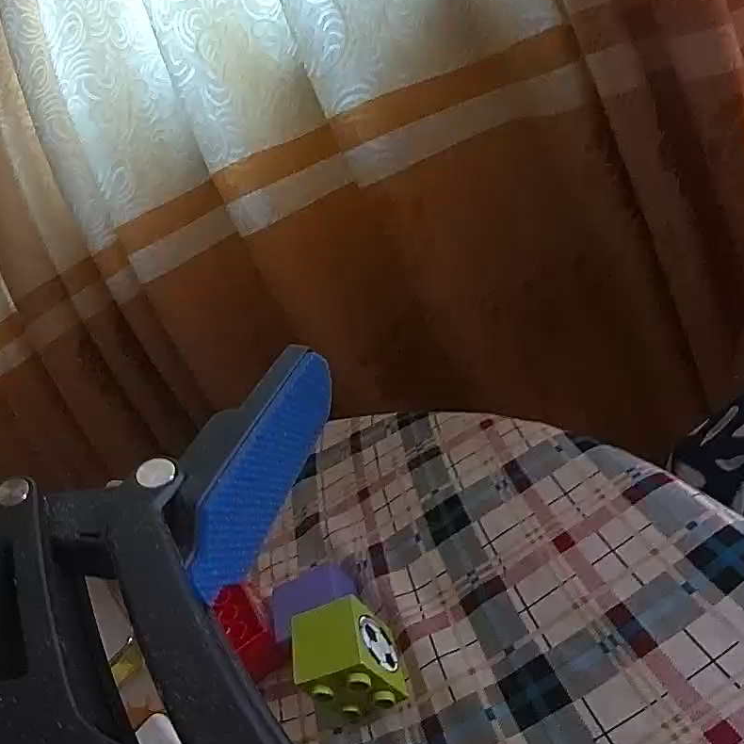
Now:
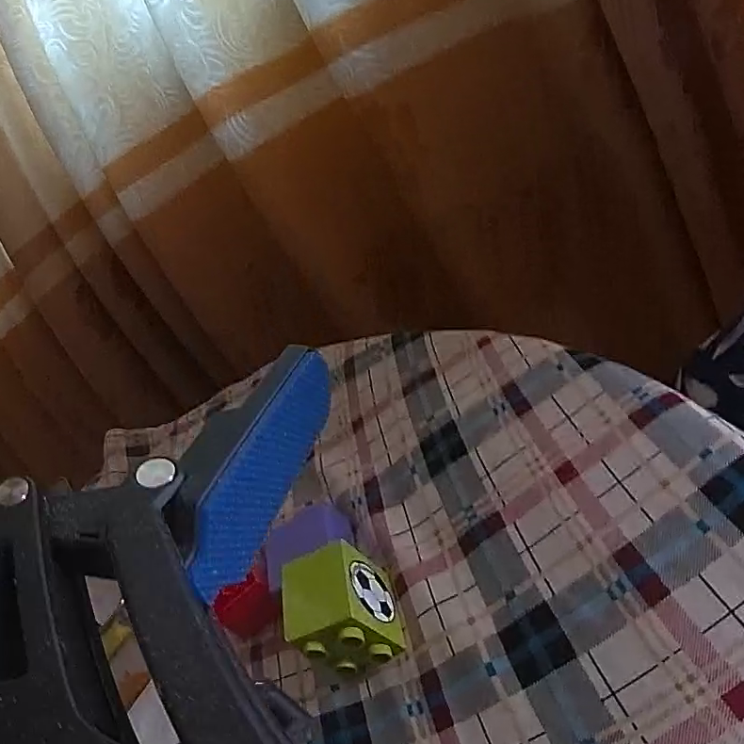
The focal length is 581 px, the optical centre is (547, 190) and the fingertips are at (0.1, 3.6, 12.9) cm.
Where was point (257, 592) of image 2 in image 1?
[265, 641]
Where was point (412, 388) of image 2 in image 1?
[418, 463]
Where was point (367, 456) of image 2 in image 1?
[373, 523]
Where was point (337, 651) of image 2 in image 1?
[344, 695]
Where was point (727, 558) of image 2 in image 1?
[710, 615]
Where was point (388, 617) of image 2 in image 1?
[392, 667]
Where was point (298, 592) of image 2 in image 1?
[306, 642]
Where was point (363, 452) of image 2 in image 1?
[368, 520]
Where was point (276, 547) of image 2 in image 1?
[283, 601]
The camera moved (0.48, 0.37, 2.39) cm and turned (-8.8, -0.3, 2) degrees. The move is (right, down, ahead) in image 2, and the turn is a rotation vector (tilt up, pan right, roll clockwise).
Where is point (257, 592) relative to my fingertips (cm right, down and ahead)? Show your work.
Same point in image 1: (265, 641)
Lens distortion: too large to triangulate
Estimated depth ≈ 17.2 cm
Right of the camera ≈ -11.8 cm
Down from the camera ≈ 16.4 cm
From the fingertips = (right, down, depth) - fingertips = (-11.8, 16.4, 17.2) - (0.1, 3.6, 12.9) = (-11.9, 12.8, 4.3) cm
Between the fingers? no
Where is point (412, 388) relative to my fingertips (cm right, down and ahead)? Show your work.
Same point in image 1: (418, 463)
Lens distortion: too large to triangulate
Estimated depth ≈ 27.9 cm
Right of the camera ≈ -6.9 cm
Down from the camera ≈ 10.1 cm
From the fingertips = (right, down, depth) - fingertips = (-6.9, 10.1, 27.9) - (0.1, 3.6, 12.9) = (-7.0, 6.5, 15.0) cm
Between the fingers? no
